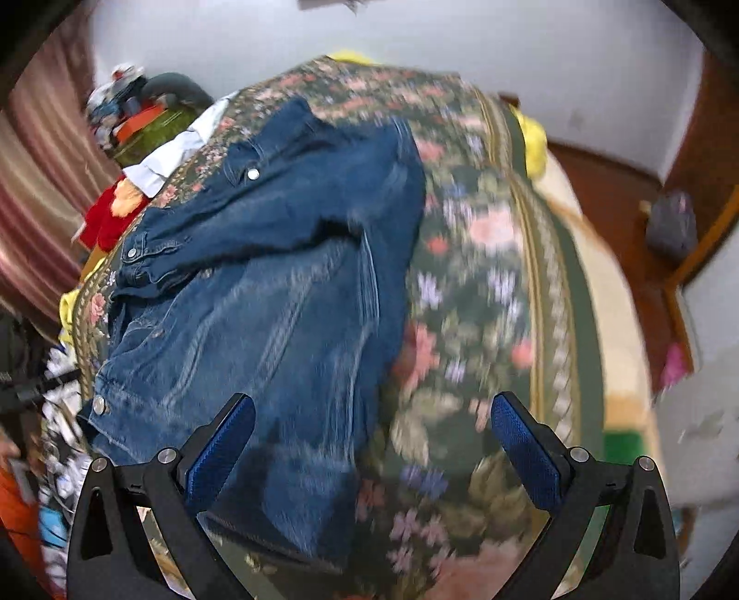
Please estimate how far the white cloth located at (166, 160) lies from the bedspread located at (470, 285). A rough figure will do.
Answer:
823mm
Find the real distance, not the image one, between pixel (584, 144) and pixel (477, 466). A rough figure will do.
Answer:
1964mm
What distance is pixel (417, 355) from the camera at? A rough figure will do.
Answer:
199mm
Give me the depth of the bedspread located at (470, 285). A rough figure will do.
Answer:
224mm
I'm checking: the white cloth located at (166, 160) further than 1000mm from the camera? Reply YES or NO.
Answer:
NO
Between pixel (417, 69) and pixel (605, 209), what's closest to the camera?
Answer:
pixel (417, 69)
